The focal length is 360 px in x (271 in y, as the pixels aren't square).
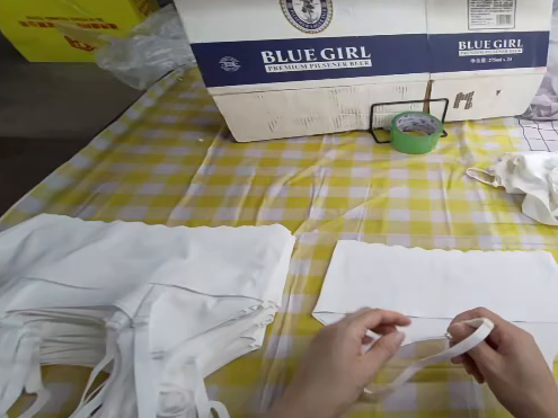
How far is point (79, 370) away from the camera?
448 mm

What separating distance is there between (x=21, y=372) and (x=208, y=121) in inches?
21.82

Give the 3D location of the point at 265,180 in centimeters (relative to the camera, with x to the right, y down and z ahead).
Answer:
(-1.9, -6.2, 62.1)

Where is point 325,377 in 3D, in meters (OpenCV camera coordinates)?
(0.037, 0.167, 0.285)

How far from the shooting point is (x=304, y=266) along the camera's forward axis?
488mm

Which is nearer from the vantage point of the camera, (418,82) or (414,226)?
(414,226)

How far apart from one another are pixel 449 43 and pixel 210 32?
37.5 cm

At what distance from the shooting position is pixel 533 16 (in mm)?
485

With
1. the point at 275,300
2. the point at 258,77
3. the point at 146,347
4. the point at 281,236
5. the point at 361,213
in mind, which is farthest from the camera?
the point at 258,77

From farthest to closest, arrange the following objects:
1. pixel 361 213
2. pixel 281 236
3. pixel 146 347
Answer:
pixel 361 213
pixel 281 236
pixel 146 347

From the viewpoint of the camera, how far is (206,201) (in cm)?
60.7

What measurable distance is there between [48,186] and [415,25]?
644 millimetres

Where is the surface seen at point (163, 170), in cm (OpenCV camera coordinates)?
(-17.7, -8.7, 68.0)

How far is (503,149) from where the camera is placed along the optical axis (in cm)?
58.8

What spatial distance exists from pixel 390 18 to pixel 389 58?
0.251 ft

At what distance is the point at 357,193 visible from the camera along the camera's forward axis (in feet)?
1.867

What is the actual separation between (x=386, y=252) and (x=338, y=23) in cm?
47.0

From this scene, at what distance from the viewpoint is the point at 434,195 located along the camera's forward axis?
21.19 inches

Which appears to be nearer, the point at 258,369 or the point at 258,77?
the point at 258,369

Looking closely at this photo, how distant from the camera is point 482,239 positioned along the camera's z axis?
1.514 ft

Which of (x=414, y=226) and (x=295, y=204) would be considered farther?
(x=295, y=204)

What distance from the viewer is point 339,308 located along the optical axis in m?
0.432

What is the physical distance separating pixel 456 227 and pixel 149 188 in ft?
1.573
